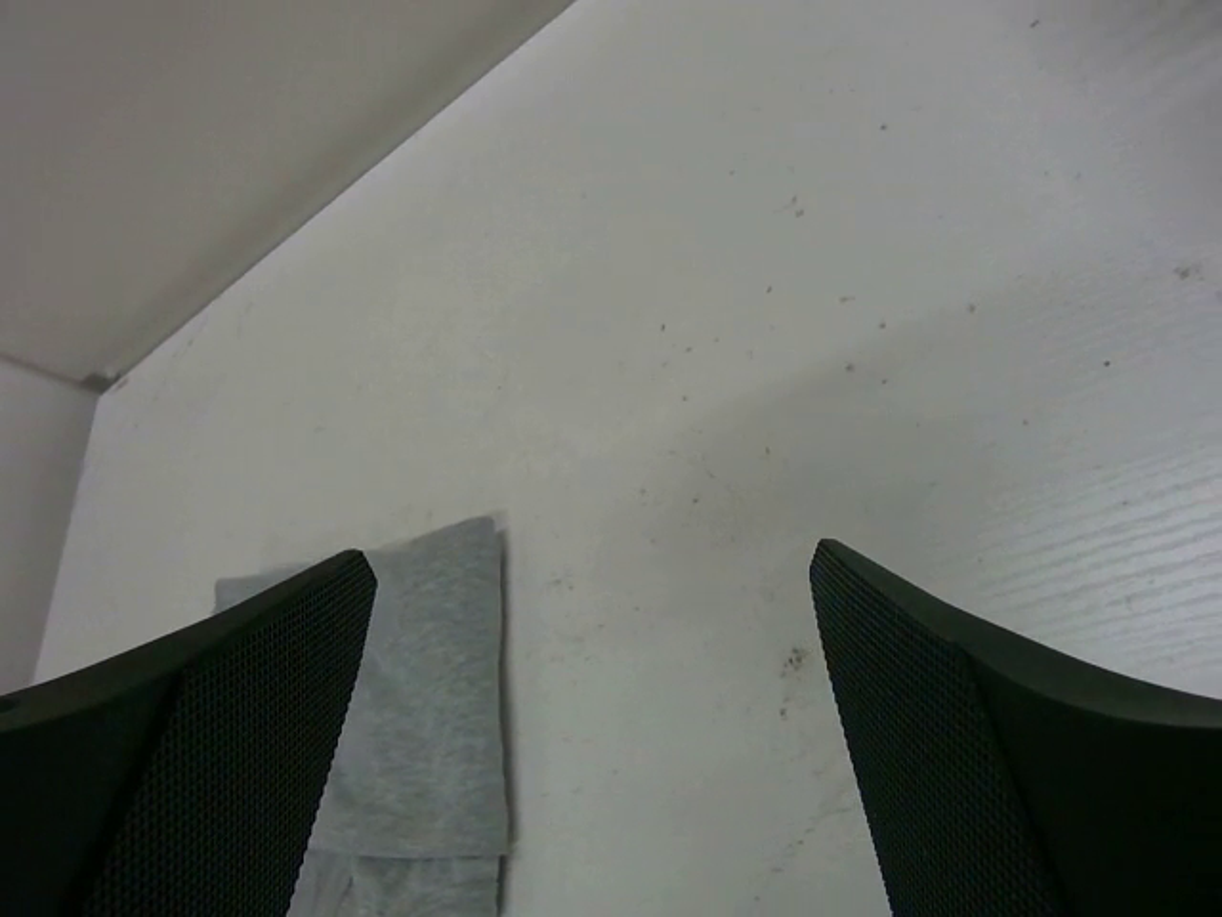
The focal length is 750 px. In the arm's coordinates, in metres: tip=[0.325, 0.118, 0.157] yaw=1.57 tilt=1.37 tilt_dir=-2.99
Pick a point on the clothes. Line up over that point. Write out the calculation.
Clothes: pixel (430, 707)
Spot straight below the gripper: (853, 662)
Gap right in the image ≈ -0.202 m
Gap up in the image ≈ 0.003 m
Image right, in the arm's axes = (cos(yaw), sin(yaw)) = (cos(1.57), sin(1.57)) = (0.001, 1.000)
Image up, in the arm's axes = (-sin(yaw), cos(yaw)) = (-1.000, 0.001)
Move = gap right × image right + gap up × image up = -0.202 × (0.001, 1.000) + 0.003 × (-1.000, 0.001) = (-0.003, -0.202) m
Goal = tip + move = (0.325, 0.118) + (-0.003, -0.202) = (0.322, -0.084) m
Distance to move = √((-0.003)² + (-0.202)²) = 0.202 m
Already lined up (within 0.02 m)? 0.202 ≥ 0.02, so no
